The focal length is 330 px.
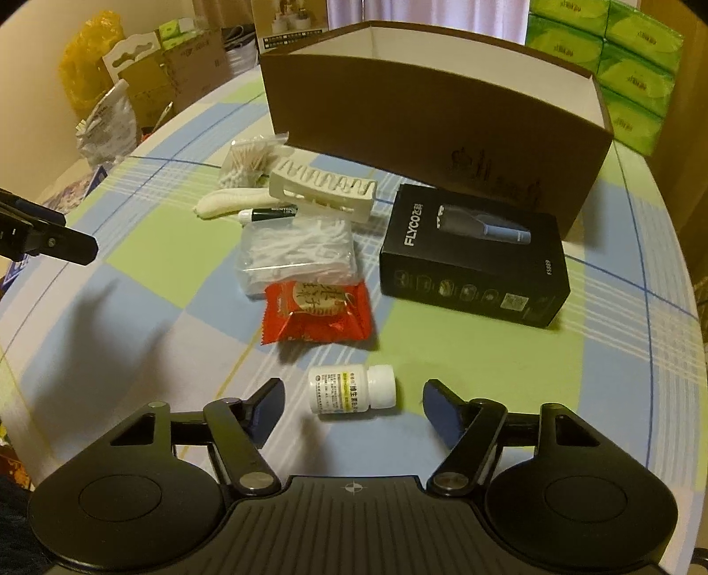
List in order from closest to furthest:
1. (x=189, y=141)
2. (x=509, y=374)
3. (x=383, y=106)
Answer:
(x=509, y=374) → (x=383, y=106) → (x=189, y=141)

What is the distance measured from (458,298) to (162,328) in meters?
0.220

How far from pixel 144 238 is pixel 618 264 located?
18.58 inches

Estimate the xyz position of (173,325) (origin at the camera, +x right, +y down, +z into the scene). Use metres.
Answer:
(-0.138, 0.015, 0.229)

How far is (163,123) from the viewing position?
934 mm

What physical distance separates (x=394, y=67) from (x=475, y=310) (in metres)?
0.202

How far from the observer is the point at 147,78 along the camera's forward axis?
80.2 centimetres

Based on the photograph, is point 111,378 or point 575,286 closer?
point 111,378

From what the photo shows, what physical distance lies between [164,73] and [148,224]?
973 mm

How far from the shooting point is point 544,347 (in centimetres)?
20.3

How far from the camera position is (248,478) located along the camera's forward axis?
58 mm

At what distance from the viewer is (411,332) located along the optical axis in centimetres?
21.7

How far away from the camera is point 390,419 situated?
186 millimetres

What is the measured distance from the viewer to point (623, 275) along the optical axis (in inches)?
9.06

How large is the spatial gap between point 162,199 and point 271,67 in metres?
0.193

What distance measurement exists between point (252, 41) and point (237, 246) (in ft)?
4.865

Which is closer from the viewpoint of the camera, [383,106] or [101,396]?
[101,396]

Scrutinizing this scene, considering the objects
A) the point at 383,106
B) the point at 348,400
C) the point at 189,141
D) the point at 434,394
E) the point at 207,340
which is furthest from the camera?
the point at 189,141

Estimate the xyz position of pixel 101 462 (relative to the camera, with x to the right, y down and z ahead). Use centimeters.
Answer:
(-5.5, 3.4, 5.1)

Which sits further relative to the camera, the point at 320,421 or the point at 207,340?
the point at 207,340

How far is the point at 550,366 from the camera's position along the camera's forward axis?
19.5 centimetres

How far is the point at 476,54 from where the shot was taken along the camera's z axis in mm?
335

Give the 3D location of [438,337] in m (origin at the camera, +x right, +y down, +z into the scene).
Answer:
(0.057, 0.020, 0.214)
